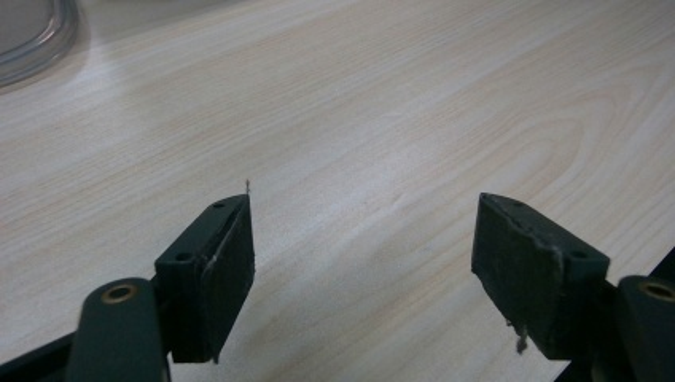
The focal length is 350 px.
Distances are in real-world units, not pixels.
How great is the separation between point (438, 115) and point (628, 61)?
5.10 inches

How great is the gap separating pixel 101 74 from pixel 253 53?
6.9 centimetres

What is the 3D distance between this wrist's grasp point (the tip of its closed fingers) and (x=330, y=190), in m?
0.029

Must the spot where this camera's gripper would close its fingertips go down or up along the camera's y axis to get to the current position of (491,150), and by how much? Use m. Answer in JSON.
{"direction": "up", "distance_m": 0.026}

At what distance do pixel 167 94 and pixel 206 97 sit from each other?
0.017m

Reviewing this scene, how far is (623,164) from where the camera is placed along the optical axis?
0.528 feet

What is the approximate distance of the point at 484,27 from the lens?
0.198m

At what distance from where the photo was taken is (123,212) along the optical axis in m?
0.126

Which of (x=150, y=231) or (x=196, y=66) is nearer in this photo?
(x=150, y=231)

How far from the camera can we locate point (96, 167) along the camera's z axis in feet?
0.437

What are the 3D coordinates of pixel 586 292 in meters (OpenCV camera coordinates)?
(0.048, 0.019, 0.066)

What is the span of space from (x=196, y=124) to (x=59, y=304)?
80mm

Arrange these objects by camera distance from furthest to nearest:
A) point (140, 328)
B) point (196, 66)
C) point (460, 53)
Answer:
1. point (460, 53)
2. point (196, 66)
3. point (140, 328)

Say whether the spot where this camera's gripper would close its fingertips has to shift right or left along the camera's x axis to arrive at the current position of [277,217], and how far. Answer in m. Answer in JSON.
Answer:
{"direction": "left", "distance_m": 0.032}

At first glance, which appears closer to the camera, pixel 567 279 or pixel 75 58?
pixel 567 279

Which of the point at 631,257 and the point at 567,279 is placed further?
the point at 631,257

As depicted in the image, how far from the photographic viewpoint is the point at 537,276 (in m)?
0.073

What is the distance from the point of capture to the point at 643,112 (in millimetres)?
178

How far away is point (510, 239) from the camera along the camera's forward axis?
0.270 ft

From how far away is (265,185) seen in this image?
0.137 metres

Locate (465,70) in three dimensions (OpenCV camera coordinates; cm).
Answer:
(6.7, -6.3, 18.0)

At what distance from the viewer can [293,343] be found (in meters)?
0.112

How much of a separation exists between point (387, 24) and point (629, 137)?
0.445 ft

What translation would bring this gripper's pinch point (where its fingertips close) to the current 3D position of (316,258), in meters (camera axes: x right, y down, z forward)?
(-0.017, 0.017, 0.012)

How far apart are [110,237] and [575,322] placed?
13.8cm

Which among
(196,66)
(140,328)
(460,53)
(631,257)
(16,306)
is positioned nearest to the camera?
(140,328)

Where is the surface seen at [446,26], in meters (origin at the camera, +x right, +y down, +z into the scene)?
(0.062, -0.094, 0.195)
